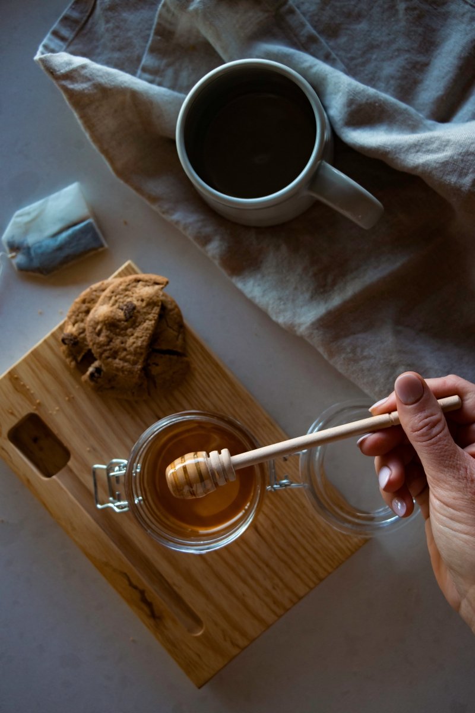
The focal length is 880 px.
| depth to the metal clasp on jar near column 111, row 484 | 51.4cm |
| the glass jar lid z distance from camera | 53.3cm |
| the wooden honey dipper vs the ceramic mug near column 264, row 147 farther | the ceramic mug |
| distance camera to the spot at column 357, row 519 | 52.0cm |
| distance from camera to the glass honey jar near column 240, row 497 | 49.5cm |
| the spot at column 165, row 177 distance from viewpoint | 53.0cm |
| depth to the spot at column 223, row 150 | 51.5cm |
